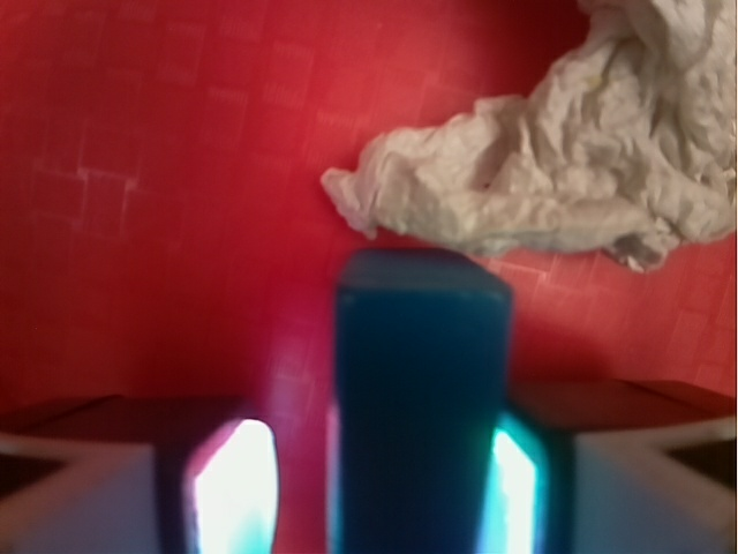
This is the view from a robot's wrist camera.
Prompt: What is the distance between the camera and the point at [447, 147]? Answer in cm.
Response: 4.5 cm

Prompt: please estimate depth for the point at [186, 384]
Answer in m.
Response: 0.062 m

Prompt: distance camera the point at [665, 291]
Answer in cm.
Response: 6.0 cm

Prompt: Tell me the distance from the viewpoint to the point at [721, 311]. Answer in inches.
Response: 2.4 in

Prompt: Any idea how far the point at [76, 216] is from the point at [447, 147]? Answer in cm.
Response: 5.6 cm

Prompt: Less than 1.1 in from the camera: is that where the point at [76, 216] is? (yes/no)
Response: No

